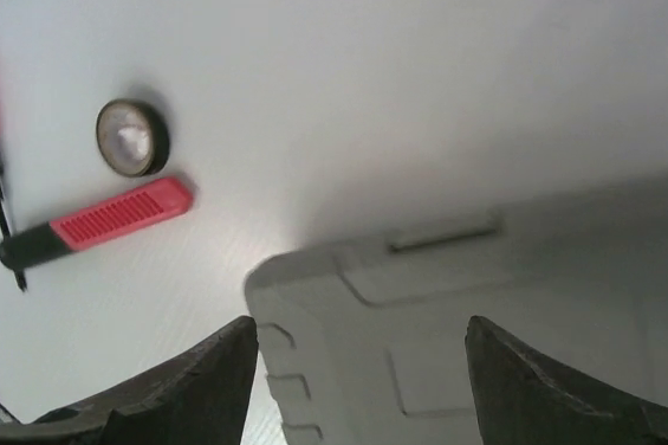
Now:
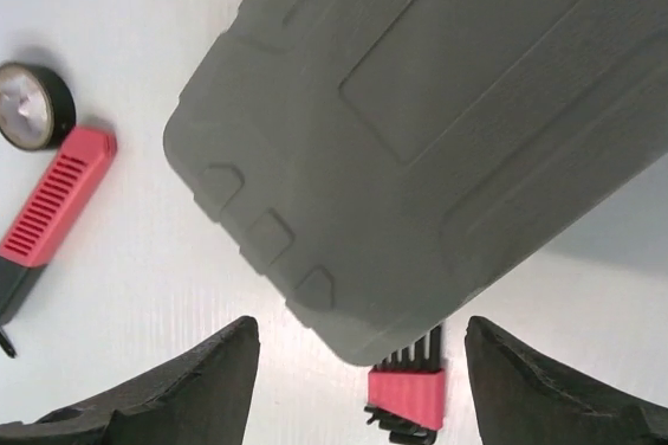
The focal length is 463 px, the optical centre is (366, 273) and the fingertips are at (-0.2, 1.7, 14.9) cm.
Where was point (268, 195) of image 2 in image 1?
[306, 367]
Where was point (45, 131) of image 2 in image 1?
[139, 167]
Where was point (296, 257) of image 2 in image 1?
[305, 411]
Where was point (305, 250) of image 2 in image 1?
[314, 412]
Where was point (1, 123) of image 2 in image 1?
[101, 137]
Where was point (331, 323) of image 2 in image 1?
out of view
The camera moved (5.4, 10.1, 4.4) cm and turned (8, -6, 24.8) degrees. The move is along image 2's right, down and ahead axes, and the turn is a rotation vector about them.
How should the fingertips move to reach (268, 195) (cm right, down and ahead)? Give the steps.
In image 1: (306, 367)
Lens distortion: small
Corrected for the turn = (306, 367) rotated by (-8, 6, -24.8) degrees = (413, 441)
Shift in y = 441 − 195 = 246 px
Pixels from centre = 441 − 273 = 168 px
Depth = (focal length × move down − pixels from centre × move ahead) / shift = (463 × 10.1 − 168 × 4.4) / 246 = (4676.3 − 739.2) / 246 = 3937.1 / 246 = 16.0 cm
Right of the camera = (x − centre x) × depth / focal length = (268 − 366) × 16.0 / 463 = -3.4 cm
Down from the camera = (y − centre y) × depth / focal length = (195 − 273) × 16.0 / 463 = -2.7 cm
Offset = (right, down, depth) − fingertips = (-3.4, -2.7, 16.0) − (-0.2, 1.7, 14.9) = (-3.2, -4.4, 1.1) cm
Between the fingers? no
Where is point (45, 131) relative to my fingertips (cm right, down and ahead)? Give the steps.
In image 1: (139, 167)
Lens distortion: small
Corrected for the turn = (139, 167) rotated by (-8, 6, -24.8) degrees = (188, 323)
Shift in y = 323 − 131 = 192 px
Pixels from centre = 323 − 273 = 50 px
Depth = (focal length × move down − pixels from centre × move ahead) / shift = (463 × 10.1 − 50 × 4.4) / 192 = (4676.3 − 220) / 192 = 4456.3 / 192 = 23.2 cm
Right of the camera ≈ -16.3 cm
Down from the camera ≈ -7.2 cm
Offset = (right, down, depth) − fingertips = (-16.3, -7.2, 23.2) − (-0.2, 1.7, 14.9) = (-16.1, -8.9, 8.3) cm
Between the fingers? no
